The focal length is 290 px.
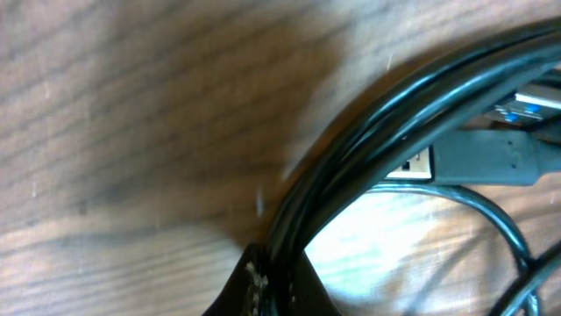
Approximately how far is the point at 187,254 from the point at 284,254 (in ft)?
0.12

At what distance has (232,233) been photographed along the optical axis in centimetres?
9.6

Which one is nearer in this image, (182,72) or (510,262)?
(182,72)

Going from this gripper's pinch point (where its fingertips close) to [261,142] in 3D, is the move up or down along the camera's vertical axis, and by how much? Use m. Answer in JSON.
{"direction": "up", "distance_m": 0.038}

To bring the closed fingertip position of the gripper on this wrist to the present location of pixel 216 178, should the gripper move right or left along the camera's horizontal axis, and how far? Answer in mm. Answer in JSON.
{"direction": "left", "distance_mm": 19}

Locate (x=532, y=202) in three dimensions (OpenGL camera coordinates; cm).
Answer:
(8.5, -1.5, -9.6)

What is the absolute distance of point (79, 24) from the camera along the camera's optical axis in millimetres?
68

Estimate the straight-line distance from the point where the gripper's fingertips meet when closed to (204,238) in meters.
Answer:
0.03

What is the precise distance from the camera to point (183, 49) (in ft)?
0.23

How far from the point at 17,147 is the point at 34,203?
19 millimetres

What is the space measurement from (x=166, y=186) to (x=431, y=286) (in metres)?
0.10

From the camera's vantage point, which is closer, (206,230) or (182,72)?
(182,72)

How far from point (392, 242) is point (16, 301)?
0.14m

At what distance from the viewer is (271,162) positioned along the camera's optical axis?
86 mm

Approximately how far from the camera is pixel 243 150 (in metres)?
0.08

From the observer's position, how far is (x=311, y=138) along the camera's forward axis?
3.26 inches

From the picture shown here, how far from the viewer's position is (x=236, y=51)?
2.85 inches

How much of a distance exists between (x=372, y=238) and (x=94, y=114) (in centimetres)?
9.5

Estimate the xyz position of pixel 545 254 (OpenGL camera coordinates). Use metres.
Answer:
(0.098, -0.036, -0.105)

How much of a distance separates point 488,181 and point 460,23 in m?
0.05

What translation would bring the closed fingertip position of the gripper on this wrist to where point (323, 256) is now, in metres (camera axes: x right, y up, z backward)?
(0.016, -0.001, -0.006)

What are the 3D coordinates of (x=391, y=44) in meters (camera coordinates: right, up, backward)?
(0.028, 0.029, -0.073)

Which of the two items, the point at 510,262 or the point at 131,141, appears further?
the point at 510,262

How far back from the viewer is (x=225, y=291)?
6.3 centimetres

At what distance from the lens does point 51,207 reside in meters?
0.09
